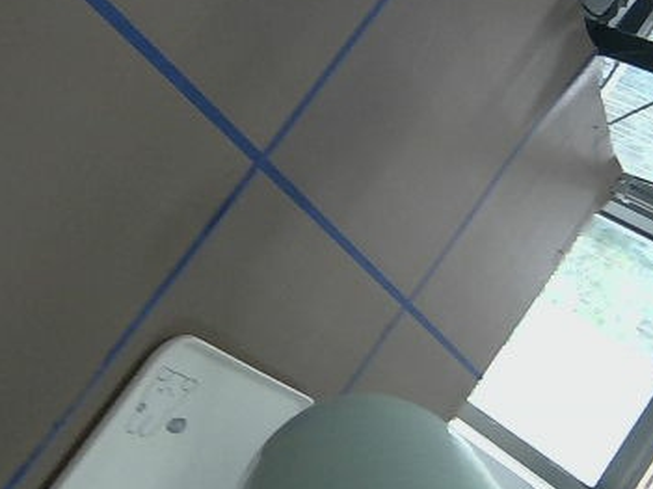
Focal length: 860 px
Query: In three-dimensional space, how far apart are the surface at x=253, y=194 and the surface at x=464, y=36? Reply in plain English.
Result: As the crow flies, the surface at x=253, y=194 to the surface at x=464, y=36 is 11.0 inches.
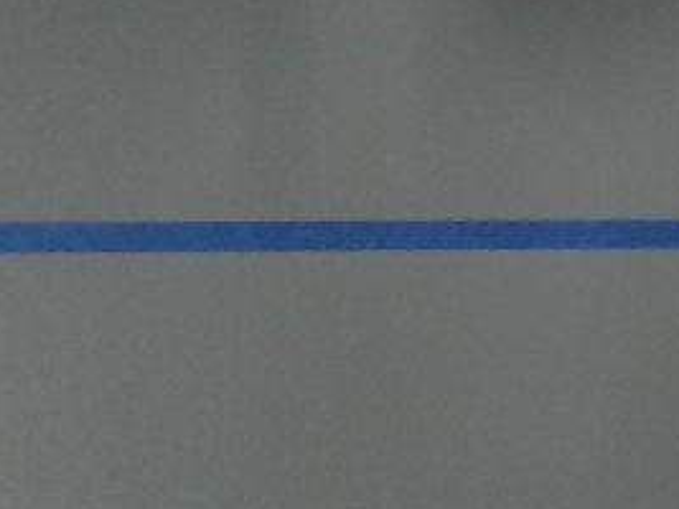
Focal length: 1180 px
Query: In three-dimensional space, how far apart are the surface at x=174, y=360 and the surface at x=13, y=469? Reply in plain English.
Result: As the crow flies, the surface at x=174, y=360 to the surface at x=13, y=469 is 2.4 inches.
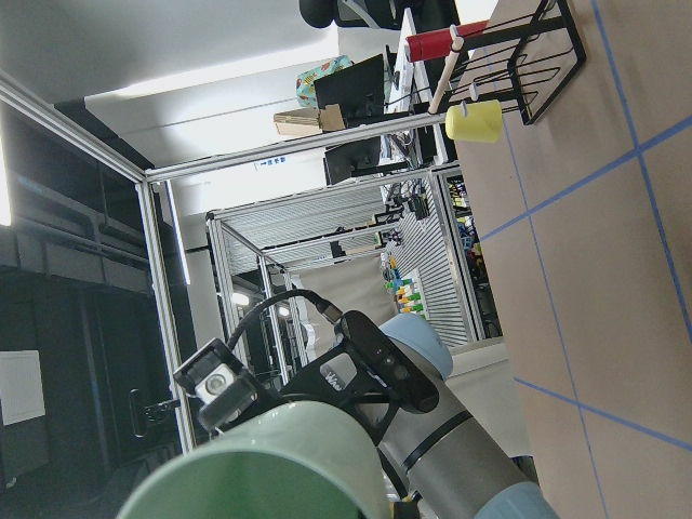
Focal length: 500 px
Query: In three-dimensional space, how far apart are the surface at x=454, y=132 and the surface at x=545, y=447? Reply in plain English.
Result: As the crow flies, the surface at x=454, y=132 to the surface at x=545, y=447 is 34.1 inches.
